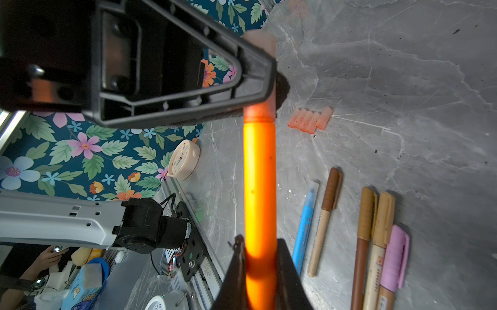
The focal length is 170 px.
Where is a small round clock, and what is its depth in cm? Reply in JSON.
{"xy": [184, 159], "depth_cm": 51.0}
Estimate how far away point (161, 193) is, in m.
0.610
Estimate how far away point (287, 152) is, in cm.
31.5
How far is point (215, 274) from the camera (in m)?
0.317
